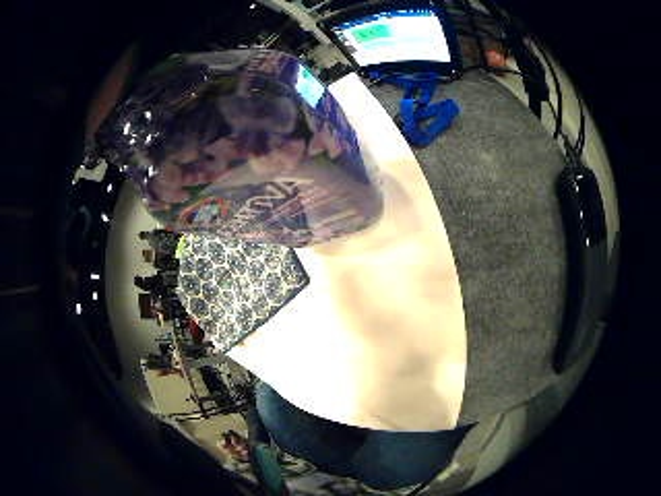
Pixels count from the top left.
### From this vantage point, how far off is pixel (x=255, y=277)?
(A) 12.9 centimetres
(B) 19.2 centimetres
B

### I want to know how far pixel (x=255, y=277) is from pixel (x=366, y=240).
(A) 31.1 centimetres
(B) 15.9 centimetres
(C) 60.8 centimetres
B

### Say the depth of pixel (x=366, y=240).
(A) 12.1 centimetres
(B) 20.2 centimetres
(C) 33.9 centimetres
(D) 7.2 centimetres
A

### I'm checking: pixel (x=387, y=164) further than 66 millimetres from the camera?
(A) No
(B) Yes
B

